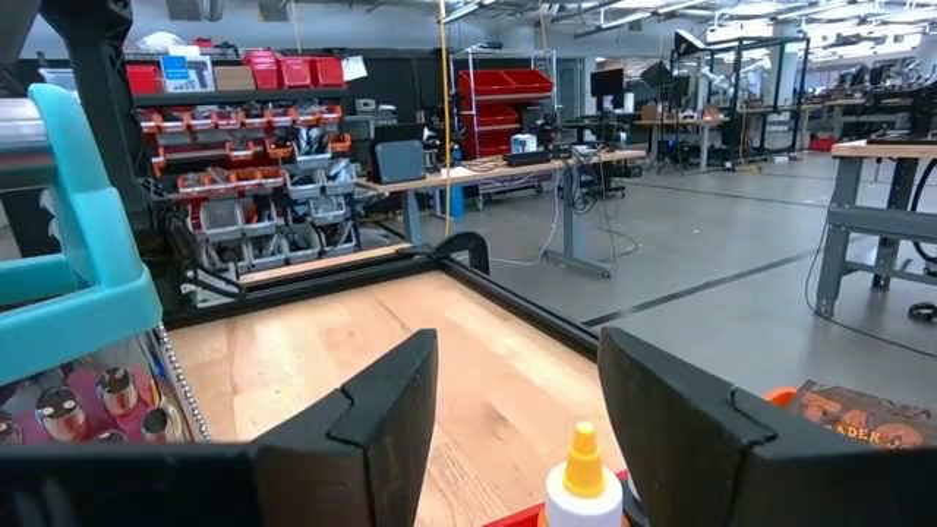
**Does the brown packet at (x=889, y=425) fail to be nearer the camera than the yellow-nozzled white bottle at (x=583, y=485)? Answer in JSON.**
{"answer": "yes"}

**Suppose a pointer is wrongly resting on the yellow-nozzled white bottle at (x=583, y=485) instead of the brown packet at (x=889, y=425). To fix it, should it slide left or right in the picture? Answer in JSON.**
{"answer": "right"}

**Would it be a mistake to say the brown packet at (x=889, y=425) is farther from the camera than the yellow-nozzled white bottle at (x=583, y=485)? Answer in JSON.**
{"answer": "no"}

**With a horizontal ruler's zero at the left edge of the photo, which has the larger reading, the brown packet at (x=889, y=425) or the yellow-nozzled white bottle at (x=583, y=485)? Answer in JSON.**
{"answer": "the brown packet"}

